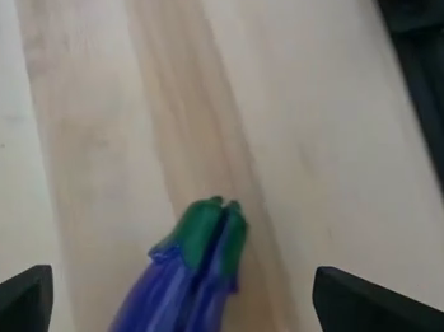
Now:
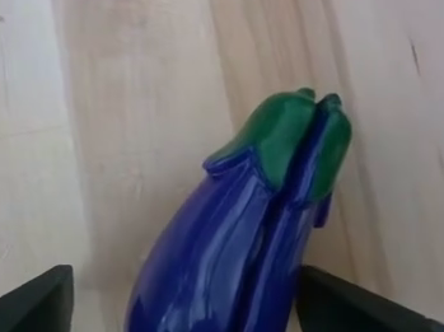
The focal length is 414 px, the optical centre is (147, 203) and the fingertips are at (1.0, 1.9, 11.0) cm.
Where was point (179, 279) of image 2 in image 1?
out of view
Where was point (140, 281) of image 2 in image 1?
out of view
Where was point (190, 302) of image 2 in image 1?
out of view
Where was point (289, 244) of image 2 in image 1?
[206, 309]
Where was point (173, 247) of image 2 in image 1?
[129, 313]
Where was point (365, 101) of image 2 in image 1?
[273, 198]
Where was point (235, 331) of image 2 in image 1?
out of view
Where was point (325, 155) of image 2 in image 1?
[228, 245]
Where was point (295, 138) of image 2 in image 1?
[207, 234]
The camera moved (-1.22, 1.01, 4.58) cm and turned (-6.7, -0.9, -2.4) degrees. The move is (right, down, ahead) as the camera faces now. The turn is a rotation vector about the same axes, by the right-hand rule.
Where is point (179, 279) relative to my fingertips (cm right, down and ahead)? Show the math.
Match in image 1: out of view, so can't triangulate
Estimated depth ≈ 9.8 cm
Right of the camera = (x − centre x) × depth / focal length = (179 − 147) × 9.8 / 414 = 0.8 cm
Down from the camera = (y − centre y) × depth / focal length = (279 − 203) × 9.8 / 414 = 1.8 cm
From the fingertips = (right, down, depth) − fingertips = (0.8, 1.8, 9.8) − (1.0, 1.9, 11.0) = (-0.2, -0.1, -1.2) cm
Would the fingertips close on that exact spot? yes
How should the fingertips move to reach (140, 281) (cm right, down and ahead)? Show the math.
Match in image 1: out of view, so can't triangulate
Estimated depth ≈ 10.5 cm
Right of the camera = (x − centre x) × depth / focal length = (140 − 147) × 10.5 / 414 = -0.2 cm
Down from the camera = (y − centre y) × depth / focal length = (281 − 203) × 10.5 / 414 = 2.0 cm
From the fingertips = (right, down, depth) − fingertips = (-0.2, 2.0, 10.5) − (1.0, 1.9, 11.0) = (-1.2, 0.1, -0.5) cm
Would the fingertips close on that exact spot? yes
